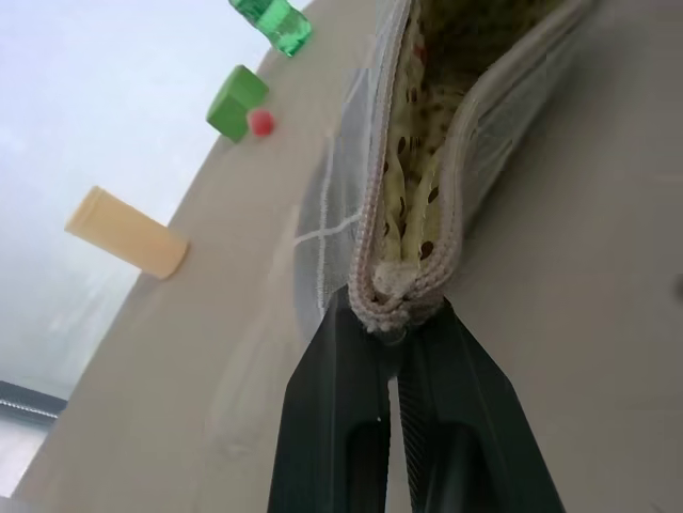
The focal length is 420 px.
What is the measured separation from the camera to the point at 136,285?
2.049 feet

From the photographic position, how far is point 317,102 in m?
0.435

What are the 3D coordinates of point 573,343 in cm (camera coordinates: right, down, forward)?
(7.0, 2.6, 12.6)

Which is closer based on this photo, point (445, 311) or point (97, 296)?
point (445, 311)

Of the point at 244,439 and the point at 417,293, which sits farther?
the point at 244,439

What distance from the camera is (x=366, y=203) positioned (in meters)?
0.083

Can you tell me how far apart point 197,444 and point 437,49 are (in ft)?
0.858

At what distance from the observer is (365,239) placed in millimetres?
78

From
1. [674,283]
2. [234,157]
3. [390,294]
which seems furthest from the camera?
[234,157]

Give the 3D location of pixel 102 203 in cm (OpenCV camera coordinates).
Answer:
(-25.2, -5.8, 44.2)

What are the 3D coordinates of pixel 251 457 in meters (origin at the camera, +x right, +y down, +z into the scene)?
(-0.048, 0.106, 0.222)

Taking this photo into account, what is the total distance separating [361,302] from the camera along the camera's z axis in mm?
72

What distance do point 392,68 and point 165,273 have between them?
44.9 cm

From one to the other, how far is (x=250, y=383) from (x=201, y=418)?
0.054 meters

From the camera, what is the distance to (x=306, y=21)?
0.609 m

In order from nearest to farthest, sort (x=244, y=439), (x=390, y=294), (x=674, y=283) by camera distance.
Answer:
(x=390, y=294) < (x=674, y=283) < (x=244, y=439)

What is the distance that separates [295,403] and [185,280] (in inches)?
16.95

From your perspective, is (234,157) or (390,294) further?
(234,157)

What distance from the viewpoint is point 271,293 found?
298 mm

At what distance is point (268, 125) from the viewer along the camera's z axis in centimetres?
49.5

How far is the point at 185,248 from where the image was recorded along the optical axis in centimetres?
48.5

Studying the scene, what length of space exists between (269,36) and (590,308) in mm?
606
